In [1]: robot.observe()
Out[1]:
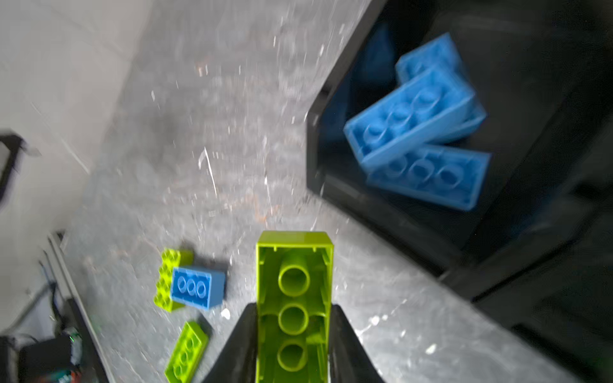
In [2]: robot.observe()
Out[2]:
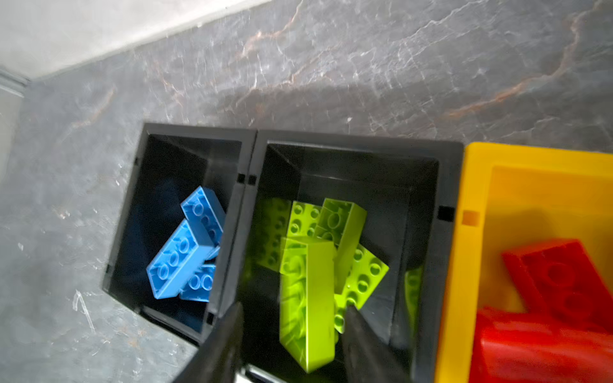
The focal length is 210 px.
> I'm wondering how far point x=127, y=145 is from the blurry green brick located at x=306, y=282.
roughly 344 millimetres
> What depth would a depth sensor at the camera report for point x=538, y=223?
roughly 146 millimetres
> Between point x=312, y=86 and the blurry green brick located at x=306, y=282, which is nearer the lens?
the blurry green brick located at x=306, y=282
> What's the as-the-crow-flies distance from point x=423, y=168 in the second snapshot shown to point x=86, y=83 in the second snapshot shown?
roughly 564 millimetres
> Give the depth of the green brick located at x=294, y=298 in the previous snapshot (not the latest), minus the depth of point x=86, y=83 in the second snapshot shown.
-312 millimetres
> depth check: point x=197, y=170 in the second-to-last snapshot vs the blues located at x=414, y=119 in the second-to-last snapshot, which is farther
point x=197, y=170 in the second-to-last snapshot
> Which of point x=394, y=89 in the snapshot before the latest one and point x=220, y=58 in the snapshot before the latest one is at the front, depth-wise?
point x=394, y=89 in the snapshot before the latest one
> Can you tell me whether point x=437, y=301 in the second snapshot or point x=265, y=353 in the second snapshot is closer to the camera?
point x=437, y=301 in the second snapshot
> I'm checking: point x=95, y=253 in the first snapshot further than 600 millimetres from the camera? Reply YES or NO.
NO
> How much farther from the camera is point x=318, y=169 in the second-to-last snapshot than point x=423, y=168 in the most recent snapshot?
30 millimetres
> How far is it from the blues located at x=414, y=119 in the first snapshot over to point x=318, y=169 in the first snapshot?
roughly 67 millimetres
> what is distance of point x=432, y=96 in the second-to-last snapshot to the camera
roughly 128 millimetres
